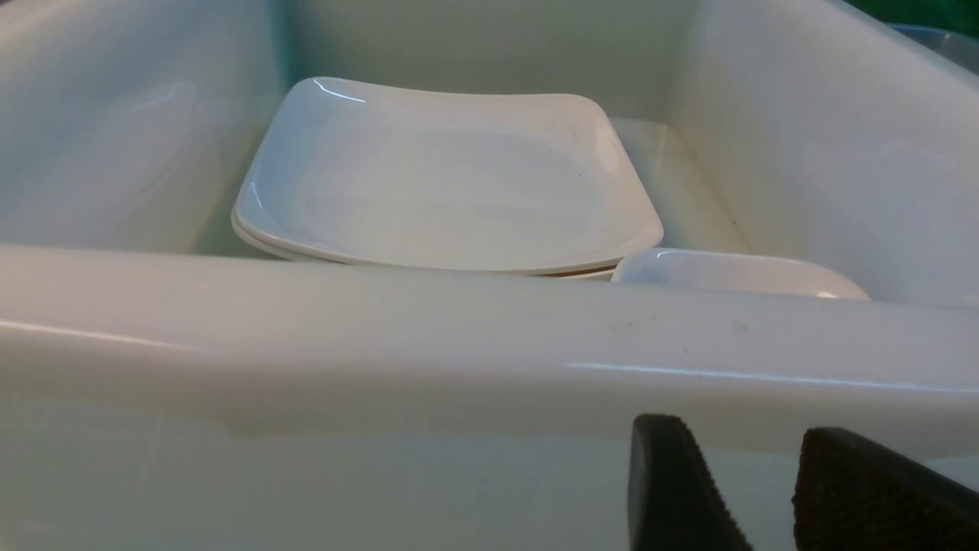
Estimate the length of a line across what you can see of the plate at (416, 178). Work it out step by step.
Actual size ≈ 22.5 cm
Opposite edges: (252, 165), (645, 192)
Size in pixels = √((645 − 252)² + (192 − 165)²) = 394 px
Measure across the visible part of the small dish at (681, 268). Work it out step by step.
Actual size ≈ 10.0 cm
Opposite edges: (619, 264), (849, 280)
Size in pixels = √((849 − 619)² + (280 − 264)²) = 231 px
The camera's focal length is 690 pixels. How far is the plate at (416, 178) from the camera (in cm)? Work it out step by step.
Distance from the camera = focal length × actual size ÷ size in pixels = 690 × 22.5 ÷ 394 = 39.4 cm
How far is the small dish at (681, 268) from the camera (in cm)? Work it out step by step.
Distance from the camera = focal length × actual size ÷ size in pixels = 690 × 10.0 ÷ 231 = 29.9 cm
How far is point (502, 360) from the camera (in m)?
0.124
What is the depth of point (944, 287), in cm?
27.6
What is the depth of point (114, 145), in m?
0.314
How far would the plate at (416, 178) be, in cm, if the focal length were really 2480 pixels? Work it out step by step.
Distance from the camera = focal length × actual size ÷ size in pixels = 2480 × 22.5 ÷ 394 = 141.6 cm
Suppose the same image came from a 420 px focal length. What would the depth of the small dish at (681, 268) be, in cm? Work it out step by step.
Distance from the camera = focal length × actual size ÷ size in pixels = 420 × 10.0 ÷ 231 = 18.2 cm
